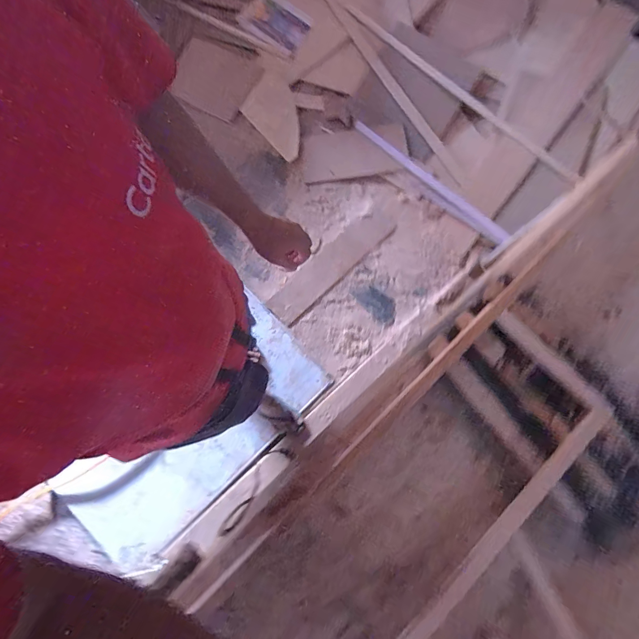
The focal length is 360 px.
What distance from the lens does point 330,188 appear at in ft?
4.91

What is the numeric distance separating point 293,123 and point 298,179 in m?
0.28

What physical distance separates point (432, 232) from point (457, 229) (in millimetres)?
94

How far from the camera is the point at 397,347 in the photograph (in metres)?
1.37

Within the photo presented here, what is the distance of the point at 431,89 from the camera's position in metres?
1.48

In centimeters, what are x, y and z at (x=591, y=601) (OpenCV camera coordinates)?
(40.0, 41.4, 52.4)

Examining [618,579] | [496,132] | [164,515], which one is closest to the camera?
[618,579]

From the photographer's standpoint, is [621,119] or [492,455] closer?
[492,455]

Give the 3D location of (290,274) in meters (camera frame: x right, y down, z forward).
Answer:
(-0.118, -0.186, 1.458)

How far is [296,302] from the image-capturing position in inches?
56.25

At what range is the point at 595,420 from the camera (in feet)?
1.90

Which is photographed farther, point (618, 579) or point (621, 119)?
point (621, 119)

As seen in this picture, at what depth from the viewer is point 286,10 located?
157.3cm

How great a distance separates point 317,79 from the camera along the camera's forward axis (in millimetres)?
1577

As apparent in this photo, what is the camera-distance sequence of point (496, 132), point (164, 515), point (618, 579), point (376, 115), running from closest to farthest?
1. point (618, 579)
2. point (164, 515)
3. point (496, 132)
4. point (376, 115)

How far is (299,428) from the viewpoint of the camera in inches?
50.64

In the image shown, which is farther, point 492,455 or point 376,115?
point 376,115

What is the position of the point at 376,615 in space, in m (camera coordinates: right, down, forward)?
(0.080, 0.420, 0.505)

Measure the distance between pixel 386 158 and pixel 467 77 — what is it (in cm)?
47.7

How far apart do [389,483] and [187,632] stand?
0.34 metres

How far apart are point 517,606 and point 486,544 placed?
84 mm

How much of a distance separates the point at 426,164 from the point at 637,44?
730 millimetres

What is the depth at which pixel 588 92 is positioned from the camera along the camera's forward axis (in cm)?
125.9
